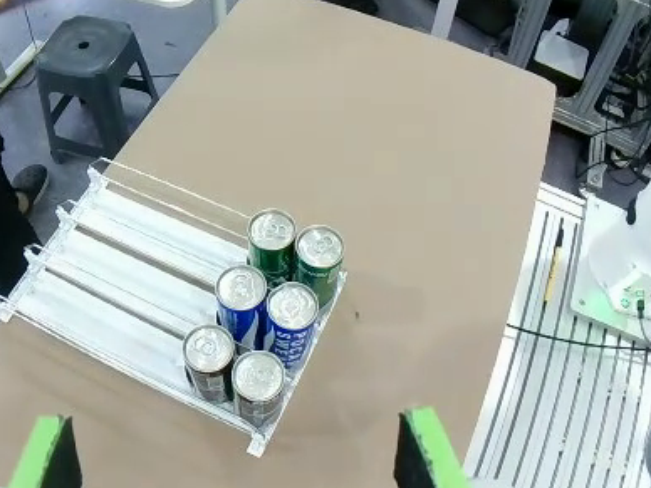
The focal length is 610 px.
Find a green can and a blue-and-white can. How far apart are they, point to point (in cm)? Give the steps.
Green can: at (321, 247), depth ≈ 62.4 cm
Blue-and-white can: at (242, 285), depth ≈ 60.3 cm
Difference in the image plane ≈ 9.0 cm
Depth difference = 62.4 − 60.3 = 2.1 cm
Straight-line distance = √(difference in the image plane² + depth difference²) = √(9.0² + 2.1²) = 9.2 cm
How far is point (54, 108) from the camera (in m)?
2.05
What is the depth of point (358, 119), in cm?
90.6
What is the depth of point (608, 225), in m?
0.93
